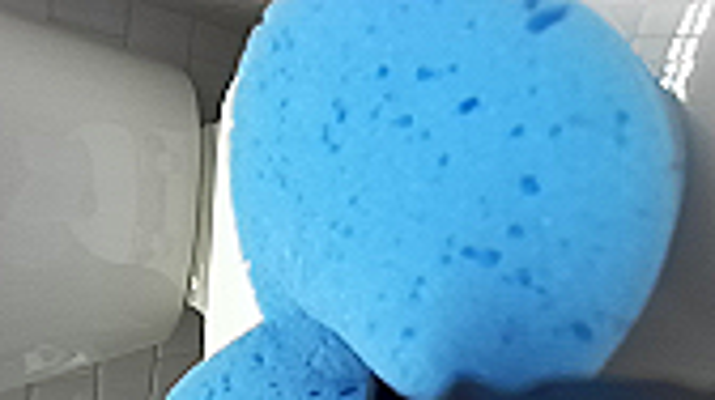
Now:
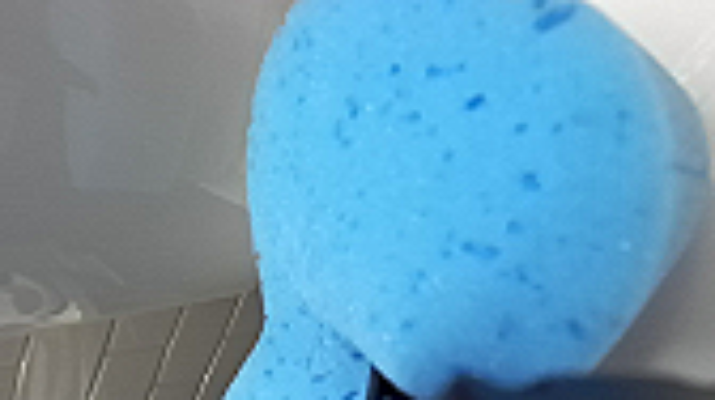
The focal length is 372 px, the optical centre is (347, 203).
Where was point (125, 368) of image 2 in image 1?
out of view
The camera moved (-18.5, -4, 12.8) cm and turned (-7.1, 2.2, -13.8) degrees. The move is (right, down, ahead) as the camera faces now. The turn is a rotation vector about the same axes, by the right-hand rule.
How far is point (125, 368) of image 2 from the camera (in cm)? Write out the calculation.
Same point in image 1: out of view, so can't triangulate
Estimated depth ≈ 50.1 cm
